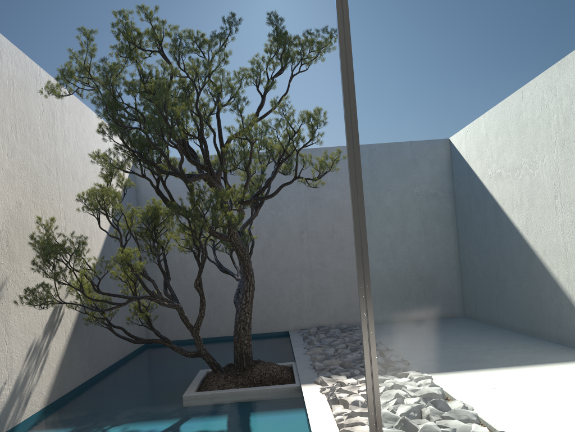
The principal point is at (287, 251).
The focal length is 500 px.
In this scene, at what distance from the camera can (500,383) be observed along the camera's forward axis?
1.71 m

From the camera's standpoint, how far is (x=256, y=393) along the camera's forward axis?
4220 mm

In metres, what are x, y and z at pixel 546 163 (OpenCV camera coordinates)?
(0.91, -0.31, 1.74)

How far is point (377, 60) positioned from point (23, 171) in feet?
11.2

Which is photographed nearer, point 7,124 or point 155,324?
point 7,124

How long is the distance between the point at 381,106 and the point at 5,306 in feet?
10.5

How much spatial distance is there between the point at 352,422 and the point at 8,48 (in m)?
3.89

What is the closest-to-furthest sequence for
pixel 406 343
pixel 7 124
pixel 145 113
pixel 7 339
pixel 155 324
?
pixel 406 343, pixel 7 339, pixel 7 124, pixel 145 113, pixel 155 324

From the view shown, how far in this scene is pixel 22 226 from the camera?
157 inches

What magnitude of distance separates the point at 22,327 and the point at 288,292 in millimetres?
4226

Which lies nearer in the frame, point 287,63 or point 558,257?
point 558,257

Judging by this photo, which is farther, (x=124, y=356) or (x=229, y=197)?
(x=124, y=356)

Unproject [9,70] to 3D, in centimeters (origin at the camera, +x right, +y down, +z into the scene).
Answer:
(-223, -145, 399)

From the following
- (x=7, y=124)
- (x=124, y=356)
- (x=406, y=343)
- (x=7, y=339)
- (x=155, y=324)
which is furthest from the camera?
(x=155, y=324)

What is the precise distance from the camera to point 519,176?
5.68 ft

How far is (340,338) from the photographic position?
6.28 metres

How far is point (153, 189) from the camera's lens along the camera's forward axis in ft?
24.7

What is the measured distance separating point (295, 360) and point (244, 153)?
262 centimetres

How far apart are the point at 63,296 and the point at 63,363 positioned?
24.2 inches

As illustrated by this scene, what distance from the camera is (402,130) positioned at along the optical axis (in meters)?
1.72

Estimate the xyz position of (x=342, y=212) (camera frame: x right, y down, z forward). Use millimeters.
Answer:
(847, -608, 7609)

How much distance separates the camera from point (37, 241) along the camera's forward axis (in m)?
3.63

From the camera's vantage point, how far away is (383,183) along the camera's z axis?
5.64 ft
